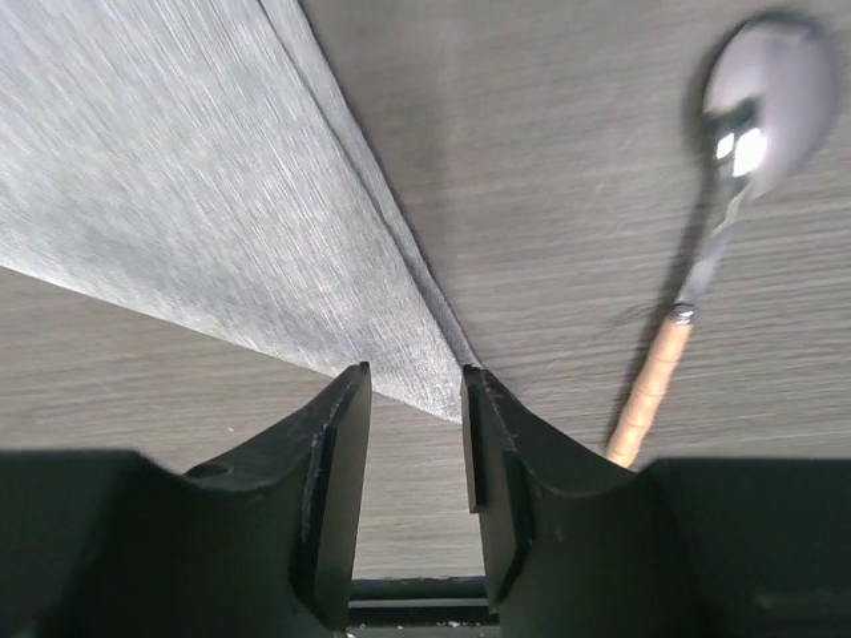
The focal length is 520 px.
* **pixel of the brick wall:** Can't see any brick wall
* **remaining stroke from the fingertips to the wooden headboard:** No wooden headboard in view
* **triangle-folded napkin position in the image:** (200, 173)
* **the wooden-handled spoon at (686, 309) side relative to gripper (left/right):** Right
